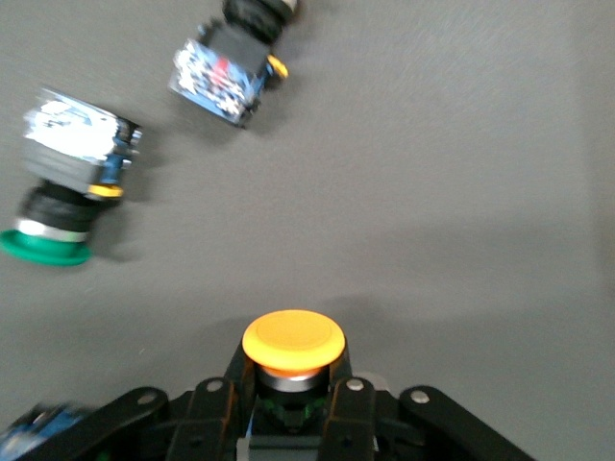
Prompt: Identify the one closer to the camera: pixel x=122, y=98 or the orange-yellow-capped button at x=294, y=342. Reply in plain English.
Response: the orange-yellow-capped button at x=294, y=342

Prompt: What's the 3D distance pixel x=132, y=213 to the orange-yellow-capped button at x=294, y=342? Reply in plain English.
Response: That's roughly 4.8 inches.

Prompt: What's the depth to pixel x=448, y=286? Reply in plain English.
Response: Close to 8.4 inches.

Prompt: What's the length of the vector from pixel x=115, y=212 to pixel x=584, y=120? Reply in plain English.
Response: Somewhere around 10.3 inches.

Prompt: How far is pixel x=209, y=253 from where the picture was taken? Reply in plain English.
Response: I'd estimate 8.1 inches.

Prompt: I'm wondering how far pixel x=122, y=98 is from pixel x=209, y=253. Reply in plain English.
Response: Around 3.6 inches, point to point.

